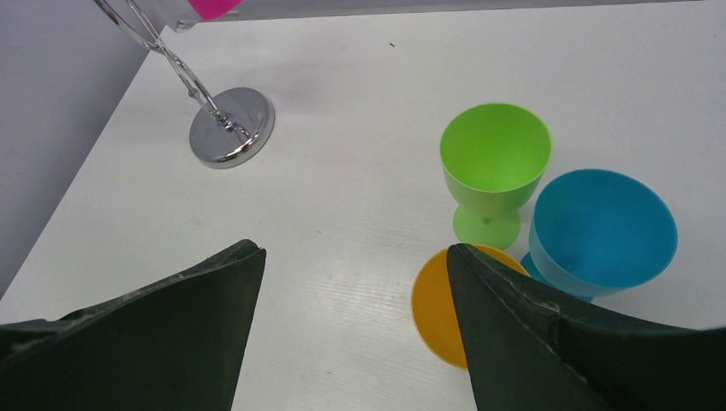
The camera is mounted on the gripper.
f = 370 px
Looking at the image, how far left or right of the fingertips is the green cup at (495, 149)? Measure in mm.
124 millimetres to the right.
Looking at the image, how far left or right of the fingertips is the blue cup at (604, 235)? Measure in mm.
203 millimetres to the right.
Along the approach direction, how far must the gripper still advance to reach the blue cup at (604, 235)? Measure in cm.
Something like 9.3 centimetres.
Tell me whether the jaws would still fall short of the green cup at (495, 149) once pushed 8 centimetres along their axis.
yes
